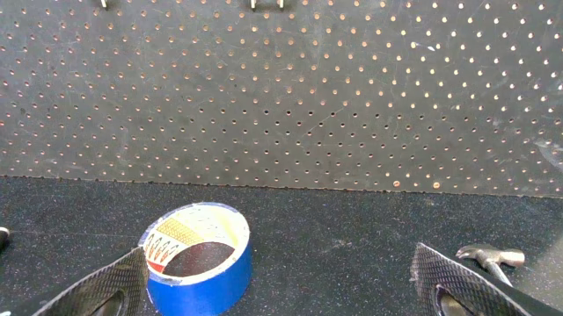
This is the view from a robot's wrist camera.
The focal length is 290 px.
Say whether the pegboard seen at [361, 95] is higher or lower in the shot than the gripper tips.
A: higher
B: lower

A

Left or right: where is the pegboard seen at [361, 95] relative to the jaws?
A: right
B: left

A

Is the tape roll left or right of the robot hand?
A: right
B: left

B

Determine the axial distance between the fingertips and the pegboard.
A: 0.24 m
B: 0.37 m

A

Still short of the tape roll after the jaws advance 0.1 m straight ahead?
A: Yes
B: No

B

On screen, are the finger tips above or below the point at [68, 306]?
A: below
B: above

B

